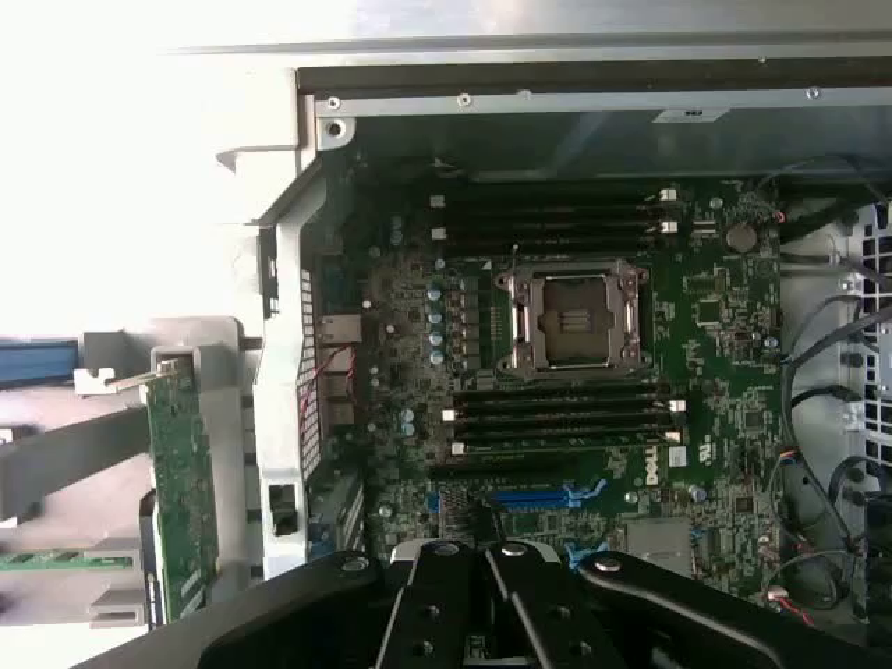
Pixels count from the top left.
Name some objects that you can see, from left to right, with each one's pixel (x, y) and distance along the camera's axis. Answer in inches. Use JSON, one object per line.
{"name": "blue plastic part", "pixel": [24, 363], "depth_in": 11.3}
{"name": "green circuit board", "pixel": [48, 559], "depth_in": 13.8}
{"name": "green circuit board", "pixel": [186, 524], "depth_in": 12.5}
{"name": "blue plastic part", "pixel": [318, 549], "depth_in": 9.7}
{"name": "green circuit board", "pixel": [438, 329], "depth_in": 14.1}
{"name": "blue plastic part", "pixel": [567, 498], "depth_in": 14.1}

